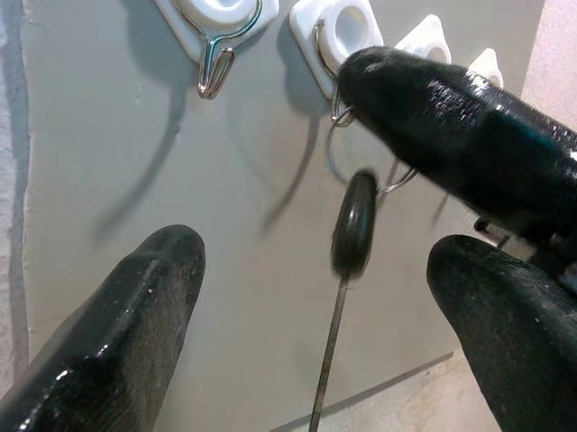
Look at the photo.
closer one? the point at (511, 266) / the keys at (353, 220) I'd say the point at (511, 266).
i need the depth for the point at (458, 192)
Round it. Roughly 11 centimeters from the viewpoint.
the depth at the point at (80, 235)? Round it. Approximately 13 centimeters.
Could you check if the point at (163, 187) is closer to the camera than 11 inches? yes
